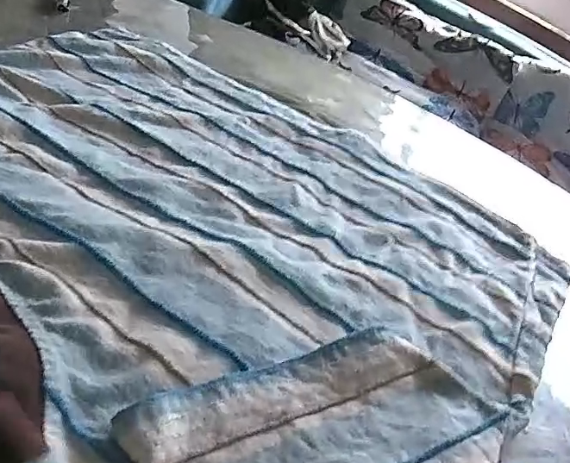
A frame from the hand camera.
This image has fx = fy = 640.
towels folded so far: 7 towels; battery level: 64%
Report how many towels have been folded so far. 7 towels
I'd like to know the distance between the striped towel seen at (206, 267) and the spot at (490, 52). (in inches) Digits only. 76.0
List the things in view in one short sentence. There is a striped towel, a shiny tabletop-like surface, butterfly-patterned material and a dark shape at the left edge.
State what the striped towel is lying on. A shiny, pale, flat surface.
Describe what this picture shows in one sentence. A striped towel with one part folded over lies spread on a shiny pale surface, with butterfly-patterned material behind it.
